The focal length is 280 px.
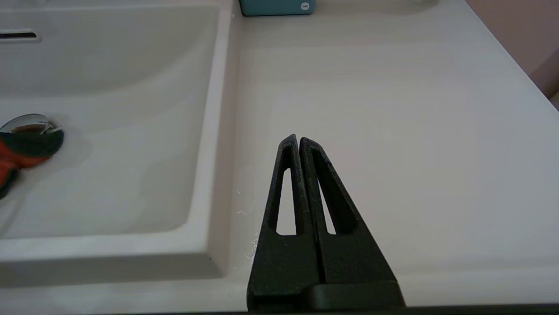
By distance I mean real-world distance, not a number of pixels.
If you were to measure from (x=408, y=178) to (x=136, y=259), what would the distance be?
0.253 metres

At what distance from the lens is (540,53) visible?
603 mm

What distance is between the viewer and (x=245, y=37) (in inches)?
16.43

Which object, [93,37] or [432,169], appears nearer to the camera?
[432,169]

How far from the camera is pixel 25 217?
0.322 m

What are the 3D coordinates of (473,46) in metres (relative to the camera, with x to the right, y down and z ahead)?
(0.277, -0.159, 0.399)

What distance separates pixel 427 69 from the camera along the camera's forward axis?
1.226ft

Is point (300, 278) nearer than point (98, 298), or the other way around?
point (300, 278)

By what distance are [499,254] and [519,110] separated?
0.632 feet

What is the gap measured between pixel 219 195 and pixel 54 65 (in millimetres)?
365

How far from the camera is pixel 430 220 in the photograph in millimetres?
261

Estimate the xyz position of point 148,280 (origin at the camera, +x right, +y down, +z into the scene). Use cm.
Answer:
(-10.6, 9.9, 22.6)

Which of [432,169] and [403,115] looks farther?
[403,115]

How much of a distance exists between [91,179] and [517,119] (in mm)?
514

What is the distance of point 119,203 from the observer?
31.8 cm

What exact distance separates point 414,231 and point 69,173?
15.89 inches

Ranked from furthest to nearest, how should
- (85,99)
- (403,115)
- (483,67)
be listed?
(85,99) → (483,67) → (403,115)

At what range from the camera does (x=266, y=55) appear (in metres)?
0.395

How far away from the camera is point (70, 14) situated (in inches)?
14.49

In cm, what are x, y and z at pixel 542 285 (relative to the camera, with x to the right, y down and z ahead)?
(21.4, 10.4, 22.7)

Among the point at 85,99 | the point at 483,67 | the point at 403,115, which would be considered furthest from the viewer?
the point at 85,99

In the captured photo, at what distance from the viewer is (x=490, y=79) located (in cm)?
36.3

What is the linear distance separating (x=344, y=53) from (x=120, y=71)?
0.325 metres
